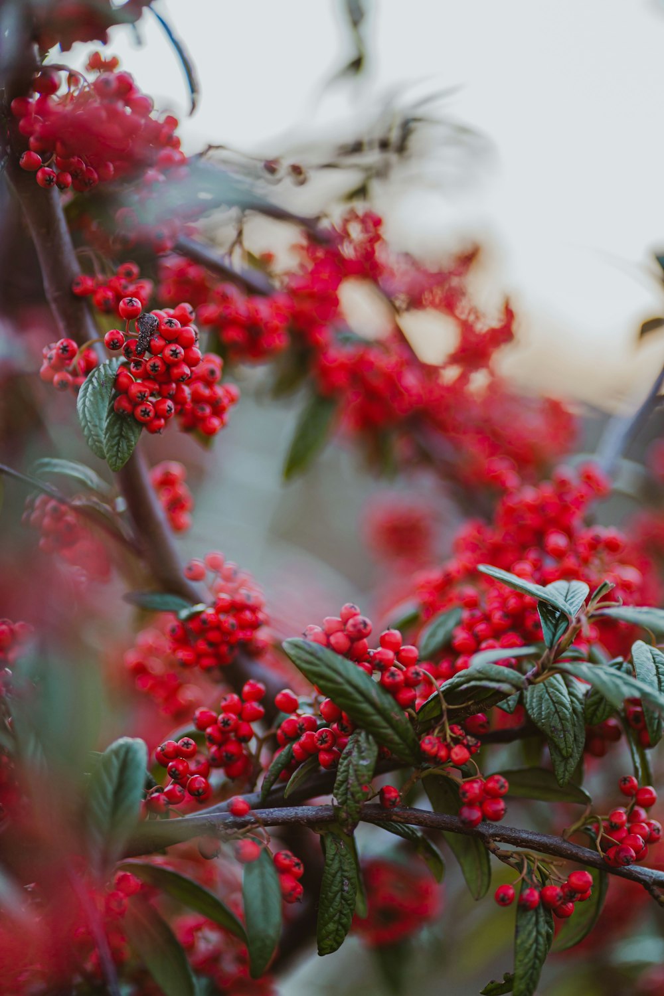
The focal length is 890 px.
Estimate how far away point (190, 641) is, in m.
0.381
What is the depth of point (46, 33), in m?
0.313
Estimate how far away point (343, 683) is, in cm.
29.0
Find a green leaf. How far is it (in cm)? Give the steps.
Location: (113, 800)
Endpoints: (97, 872), (129, 737)
Apparent span = sqrt((129 - 97)**2 + (872 - 737)**2) = 139 px
Actual span ~ 4.4 cm
Depth = focal length * actual span / apparent span = 890 * 4.4 / 139 = 28.2 cm
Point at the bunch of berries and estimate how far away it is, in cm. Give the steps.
Location: (95, 131)
Endpoints: (11, 109), (184, 157)
Apparent span = sqrt((184 - 11)**2 + (157 - 109)**2) = 180 px
Actual span ~ 6.5 cm
Depth = focal length * actual span / apparent span = 890 * 6.5 / 180 = 32.1 cm
